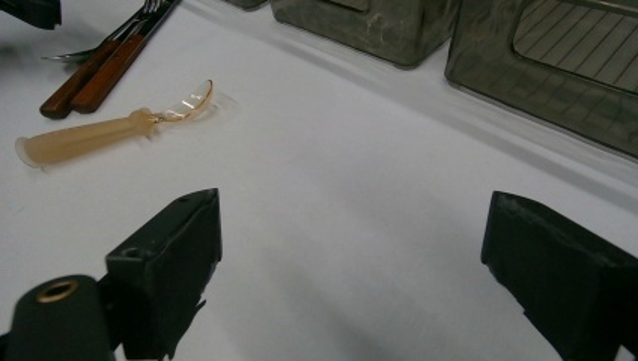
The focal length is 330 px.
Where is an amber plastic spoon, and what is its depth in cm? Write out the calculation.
Position in the image: (97, 136)
Edges: (20, 156), (211, 97)
Size in the image = √((211 − 20)² + (156 − 97)²) = 200 px
True size ≈ 12.4 cm
Depth = focal length × true size ÷ size in the image = 330 × 12.4 ÷ 200 = 20.5 cm
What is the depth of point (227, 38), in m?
0.287
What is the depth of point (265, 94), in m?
0.229
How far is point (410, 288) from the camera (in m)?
0.135
